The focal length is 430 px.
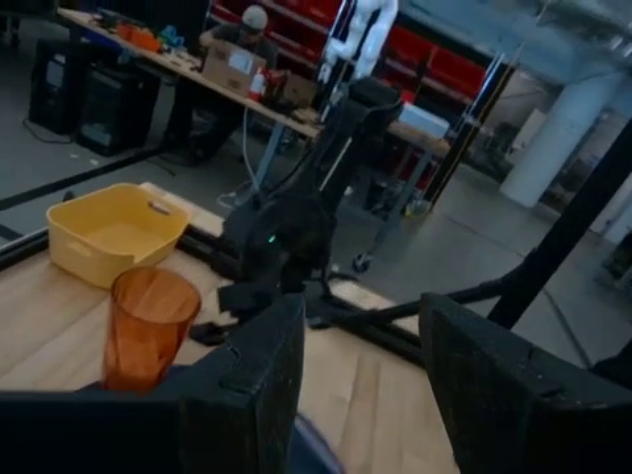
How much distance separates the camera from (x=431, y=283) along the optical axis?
10.957 feet

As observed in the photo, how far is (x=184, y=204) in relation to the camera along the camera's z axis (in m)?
0.959

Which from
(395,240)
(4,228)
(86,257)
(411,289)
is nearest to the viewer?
(86,257)

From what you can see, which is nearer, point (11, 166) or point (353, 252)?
point (11, 166)

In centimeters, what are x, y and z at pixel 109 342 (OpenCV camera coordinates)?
(-21.4, 11.0, 44.8)

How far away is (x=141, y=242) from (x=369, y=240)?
2910 mm

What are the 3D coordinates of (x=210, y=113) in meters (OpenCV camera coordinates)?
(-0.859, -1.001, 3.501)

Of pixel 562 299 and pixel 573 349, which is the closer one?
pixel 573 349

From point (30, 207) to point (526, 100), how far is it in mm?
5142

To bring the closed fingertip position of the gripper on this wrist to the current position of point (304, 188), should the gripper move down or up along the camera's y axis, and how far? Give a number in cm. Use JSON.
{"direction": "up", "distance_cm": 9.0}

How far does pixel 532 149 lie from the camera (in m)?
5.154

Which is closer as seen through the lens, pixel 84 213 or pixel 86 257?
pixel 86 257

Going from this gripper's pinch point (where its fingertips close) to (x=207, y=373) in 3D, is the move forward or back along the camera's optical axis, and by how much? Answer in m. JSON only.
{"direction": "back", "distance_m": 0.044}

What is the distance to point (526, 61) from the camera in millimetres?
4807

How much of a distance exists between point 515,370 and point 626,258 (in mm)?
6419

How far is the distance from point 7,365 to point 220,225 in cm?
51.1

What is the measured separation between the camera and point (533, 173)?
5.229 m

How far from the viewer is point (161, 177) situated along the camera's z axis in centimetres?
304.1

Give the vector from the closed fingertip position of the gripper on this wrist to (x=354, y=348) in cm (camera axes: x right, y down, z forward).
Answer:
(5.8, 18.3, 66.7)

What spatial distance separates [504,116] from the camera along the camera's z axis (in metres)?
5.173

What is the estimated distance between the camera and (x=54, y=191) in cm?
239.0

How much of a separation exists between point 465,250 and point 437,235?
321 millimetres

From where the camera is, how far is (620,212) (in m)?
5.314

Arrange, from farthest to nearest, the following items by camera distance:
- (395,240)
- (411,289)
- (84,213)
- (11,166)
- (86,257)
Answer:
(395,240) → (411,289) → (11,166) → (84,213) → (86,257)

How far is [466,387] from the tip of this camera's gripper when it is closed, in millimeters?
35

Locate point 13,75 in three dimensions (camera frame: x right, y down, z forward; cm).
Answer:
(-243.3, -130.0, 349.3)

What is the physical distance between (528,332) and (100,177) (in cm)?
324.9
